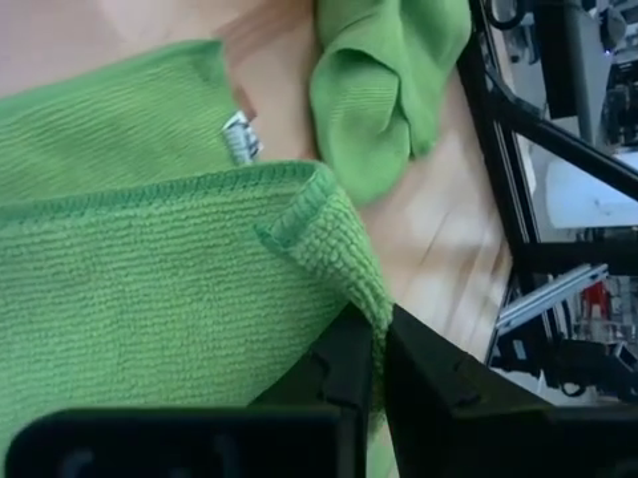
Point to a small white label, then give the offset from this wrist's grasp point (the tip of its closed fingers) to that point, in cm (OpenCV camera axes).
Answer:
[238,136], offset (-5.2, -6.9, 9.9)

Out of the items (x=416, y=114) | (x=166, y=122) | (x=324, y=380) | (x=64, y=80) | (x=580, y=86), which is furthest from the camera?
(x=580, y=86)

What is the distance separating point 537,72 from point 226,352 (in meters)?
0.724

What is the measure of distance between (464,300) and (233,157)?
0.301 m

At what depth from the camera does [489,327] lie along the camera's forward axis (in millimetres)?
474

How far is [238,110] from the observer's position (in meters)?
0.209

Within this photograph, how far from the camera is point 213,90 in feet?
0.650

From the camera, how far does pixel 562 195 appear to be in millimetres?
3721

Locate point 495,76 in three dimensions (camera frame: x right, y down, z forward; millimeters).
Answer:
(176, -163, 424)

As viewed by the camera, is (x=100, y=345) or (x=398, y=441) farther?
(x=100, y=345)

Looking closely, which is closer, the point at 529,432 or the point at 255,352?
the point at 529,432

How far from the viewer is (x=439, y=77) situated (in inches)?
14.23

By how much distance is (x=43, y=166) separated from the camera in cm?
14.5

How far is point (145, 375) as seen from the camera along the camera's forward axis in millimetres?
127

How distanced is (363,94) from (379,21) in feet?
0.145

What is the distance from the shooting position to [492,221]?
489 millimetres

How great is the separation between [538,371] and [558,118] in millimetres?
428

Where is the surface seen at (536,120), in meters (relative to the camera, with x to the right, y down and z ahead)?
(0.216, -0.118, 0.420)
